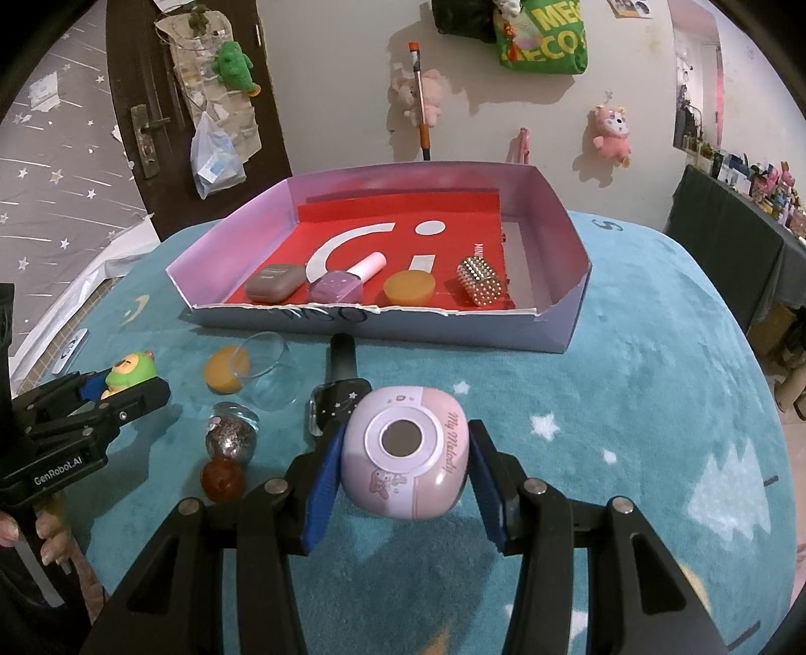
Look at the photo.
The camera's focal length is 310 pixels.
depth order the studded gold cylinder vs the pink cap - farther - the pink cap
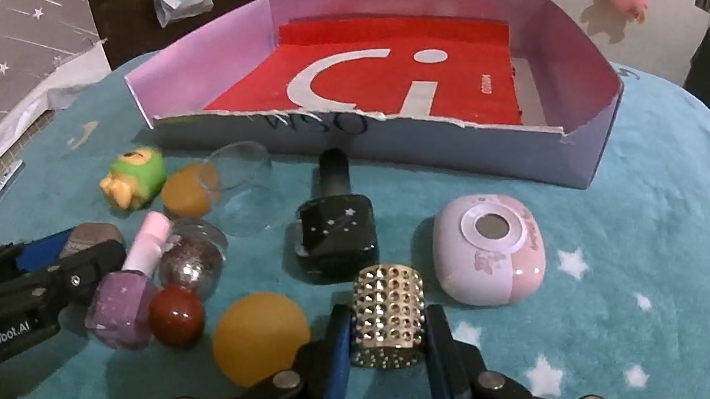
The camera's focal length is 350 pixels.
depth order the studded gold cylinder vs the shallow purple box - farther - the shallow purple box
